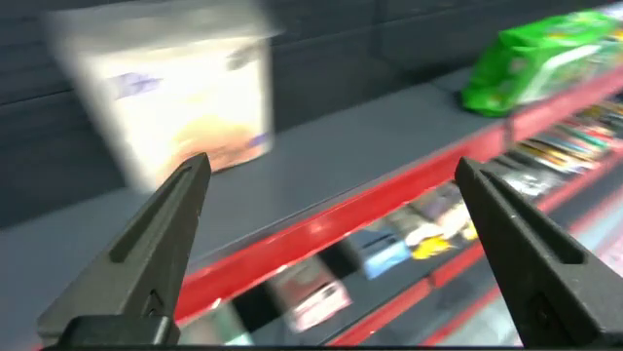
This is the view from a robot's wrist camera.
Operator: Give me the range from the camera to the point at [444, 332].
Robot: It's roughly 103.4 centimetres from the lens.
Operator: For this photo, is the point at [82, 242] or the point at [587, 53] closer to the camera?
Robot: It's the point at [82, 242].
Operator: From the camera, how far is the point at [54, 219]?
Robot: I'd estimate 35.5 centimetres.
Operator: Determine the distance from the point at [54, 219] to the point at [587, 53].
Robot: Close to 70.2 centimetres.
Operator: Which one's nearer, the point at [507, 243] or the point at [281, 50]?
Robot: The point at [507, 243] is closest.
